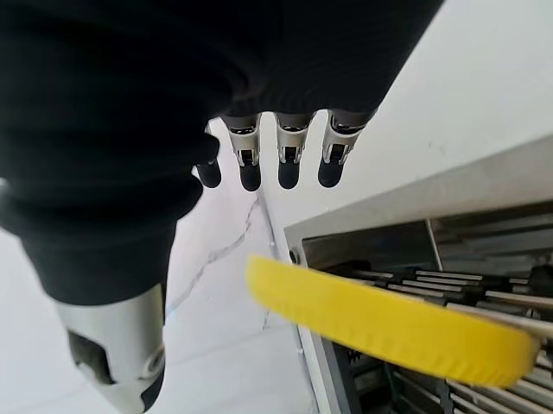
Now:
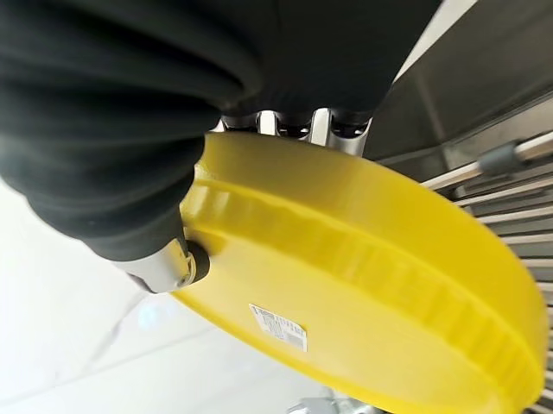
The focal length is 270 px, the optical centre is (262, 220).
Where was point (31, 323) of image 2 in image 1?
hidden
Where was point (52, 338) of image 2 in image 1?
hidden
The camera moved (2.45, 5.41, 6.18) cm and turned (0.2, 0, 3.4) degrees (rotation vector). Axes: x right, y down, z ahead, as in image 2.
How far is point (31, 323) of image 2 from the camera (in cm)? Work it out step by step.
Same point in image 1: hidden, so can't triangulate
Depth ~ 36.9 cm
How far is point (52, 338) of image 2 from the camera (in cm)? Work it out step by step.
Same point in image 1: hidden, so can't triangulate
Depth ~ 37.3 cm
